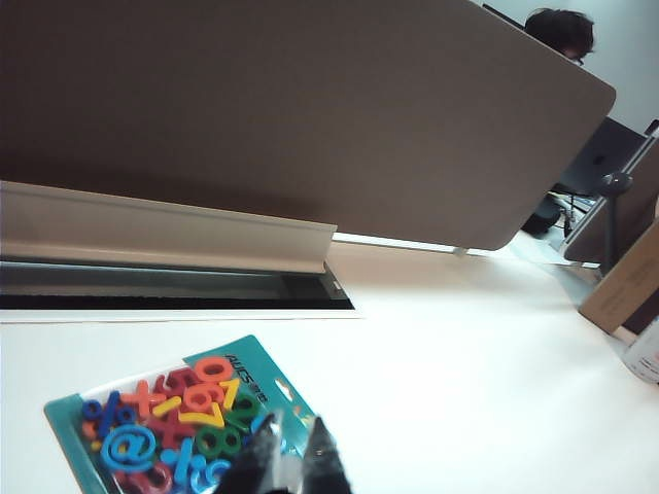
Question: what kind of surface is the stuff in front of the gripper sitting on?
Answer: a white desk

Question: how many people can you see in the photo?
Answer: there's one person, partly hidden in the background.

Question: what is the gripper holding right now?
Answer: it doesn't look like it's holding anything, though its tips are right by the pack of colourful plastic numbers and symbols.

Question: Is it the spot at pixel 174,168 or the spot at pixel 505,339 that's closer to the camera?
Answer: the spot at pixel 174,168

Question: How far do you reckon the dark-haired person at pixel 558,31 is from the spot at pixel 444,60?
Answer: 134.8 cm

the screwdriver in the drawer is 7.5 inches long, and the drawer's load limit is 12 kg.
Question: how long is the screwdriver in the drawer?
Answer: 7.5 inches

